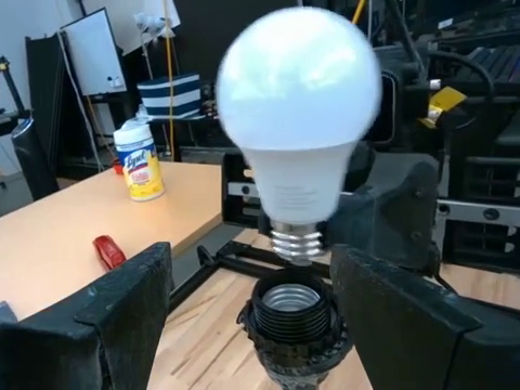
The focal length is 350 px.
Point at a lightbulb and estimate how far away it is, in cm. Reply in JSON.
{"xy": [298, 85], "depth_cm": 10.9}
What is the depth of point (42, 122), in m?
3.145
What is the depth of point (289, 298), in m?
0.146
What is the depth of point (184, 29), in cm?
260.2
